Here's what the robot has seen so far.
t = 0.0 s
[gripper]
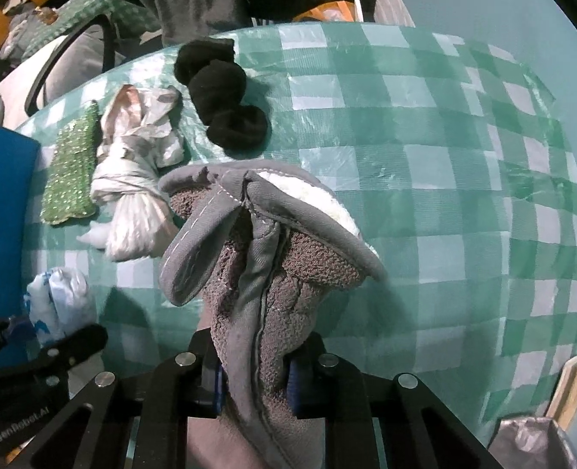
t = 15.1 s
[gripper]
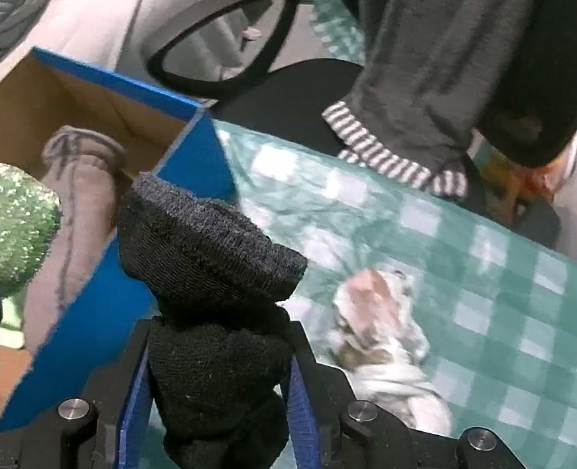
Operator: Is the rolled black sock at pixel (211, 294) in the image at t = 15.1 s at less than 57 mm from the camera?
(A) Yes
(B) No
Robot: B
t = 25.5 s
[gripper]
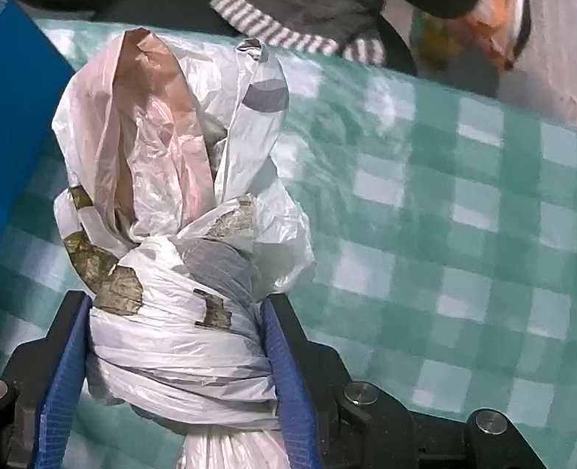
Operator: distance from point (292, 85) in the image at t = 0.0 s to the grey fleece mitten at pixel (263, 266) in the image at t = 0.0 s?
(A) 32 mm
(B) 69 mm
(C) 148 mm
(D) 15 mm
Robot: C
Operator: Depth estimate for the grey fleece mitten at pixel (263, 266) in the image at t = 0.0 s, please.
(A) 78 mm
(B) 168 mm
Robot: A
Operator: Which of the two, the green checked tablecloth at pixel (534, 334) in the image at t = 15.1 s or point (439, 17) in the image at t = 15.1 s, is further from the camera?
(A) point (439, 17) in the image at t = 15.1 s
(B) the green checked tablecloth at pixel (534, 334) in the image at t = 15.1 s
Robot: A
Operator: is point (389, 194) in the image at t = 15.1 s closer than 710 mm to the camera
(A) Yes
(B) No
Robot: A
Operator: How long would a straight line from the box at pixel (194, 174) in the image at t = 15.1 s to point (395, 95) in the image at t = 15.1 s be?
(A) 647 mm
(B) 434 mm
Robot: B
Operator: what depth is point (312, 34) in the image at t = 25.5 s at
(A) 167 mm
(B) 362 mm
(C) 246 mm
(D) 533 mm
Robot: D
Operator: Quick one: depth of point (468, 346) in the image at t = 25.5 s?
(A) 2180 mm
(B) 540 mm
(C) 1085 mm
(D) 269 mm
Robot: D
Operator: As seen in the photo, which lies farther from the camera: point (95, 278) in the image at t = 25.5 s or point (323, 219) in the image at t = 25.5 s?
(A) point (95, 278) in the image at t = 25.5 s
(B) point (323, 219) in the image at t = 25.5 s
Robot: B
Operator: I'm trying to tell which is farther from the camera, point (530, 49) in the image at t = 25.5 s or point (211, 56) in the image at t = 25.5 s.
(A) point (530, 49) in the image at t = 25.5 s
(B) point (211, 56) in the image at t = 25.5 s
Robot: A
